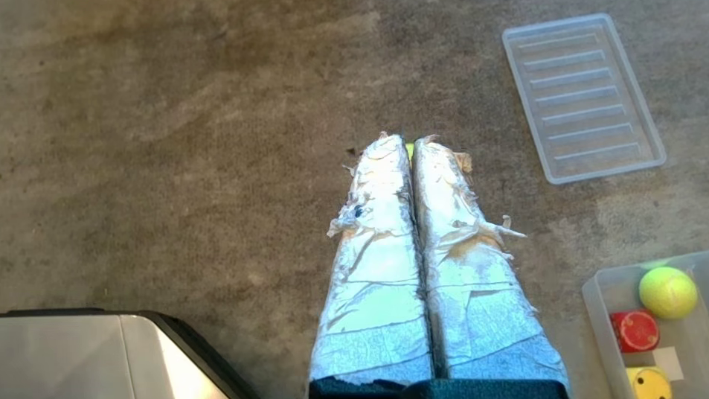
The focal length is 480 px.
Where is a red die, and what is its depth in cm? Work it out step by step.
Pixel: (634, 330)
Endpoints: (633, 310), (638, 352)
Span in the image = sqrt((638 - 633)^2 + (352 - 310)^2) = 42 px
True span: about 5.1 cm
Depth = focal length * true span / span in the image = 480 * 5.1 / 42 = 58.3 cm
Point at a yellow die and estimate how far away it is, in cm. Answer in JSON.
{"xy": [650, 389], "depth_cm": 59.0}
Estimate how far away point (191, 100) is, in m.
0.801
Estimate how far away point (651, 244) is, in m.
0.694
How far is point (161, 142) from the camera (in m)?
0.780
